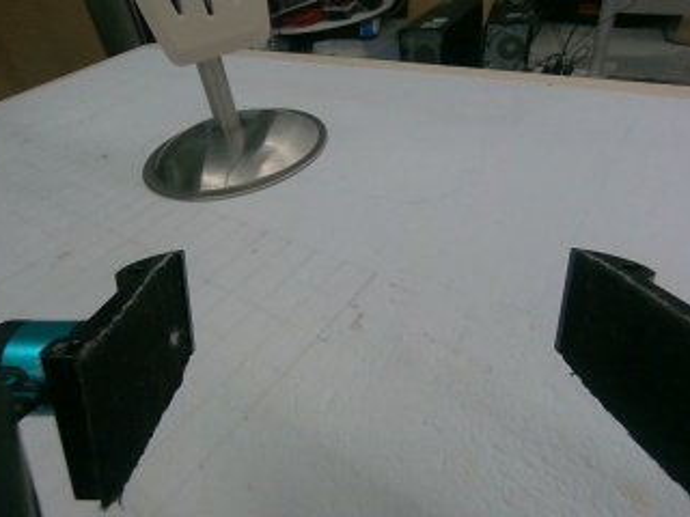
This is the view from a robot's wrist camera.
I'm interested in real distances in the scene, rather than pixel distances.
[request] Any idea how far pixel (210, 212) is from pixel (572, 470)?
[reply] Straight line: 23.8cm.
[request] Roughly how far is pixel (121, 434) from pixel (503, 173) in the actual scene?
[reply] Somewhere around 26.5cm.
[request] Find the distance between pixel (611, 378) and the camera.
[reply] About 8.7cm.
